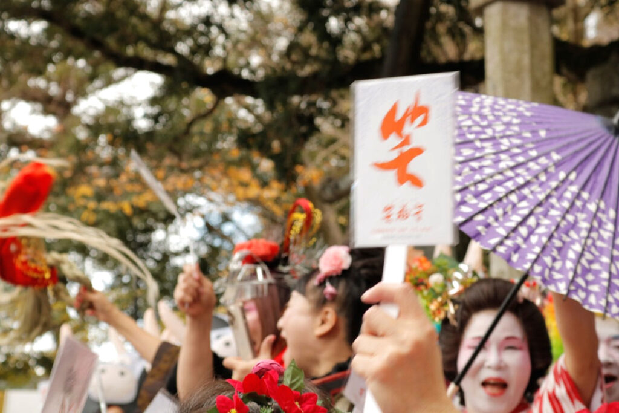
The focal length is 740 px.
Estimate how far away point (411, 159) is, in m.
1.094
